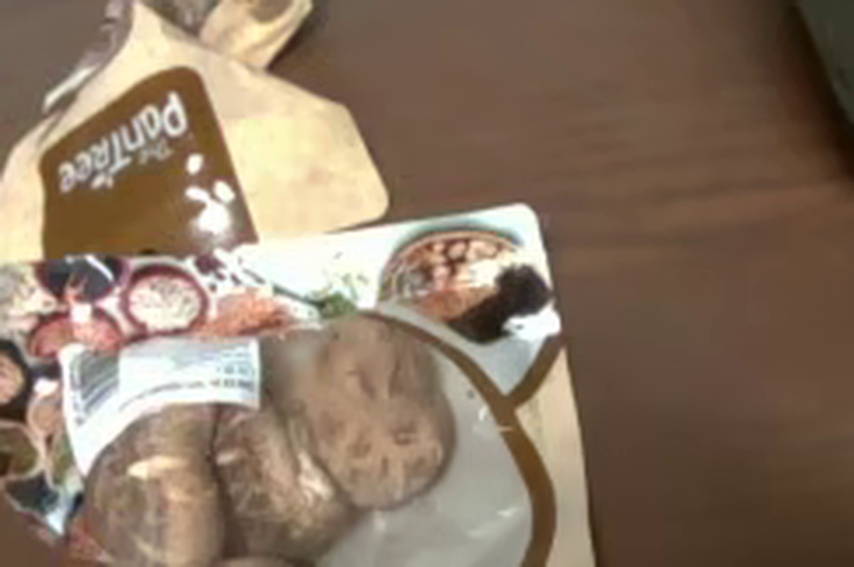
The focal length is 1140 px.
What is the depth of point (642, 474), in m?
0.275
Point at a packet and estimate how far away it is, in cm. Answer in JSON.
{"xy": [281, 418], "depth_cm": 25.8}
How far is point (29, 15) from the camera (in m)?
0.546
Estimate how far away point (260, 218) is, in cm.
35.0
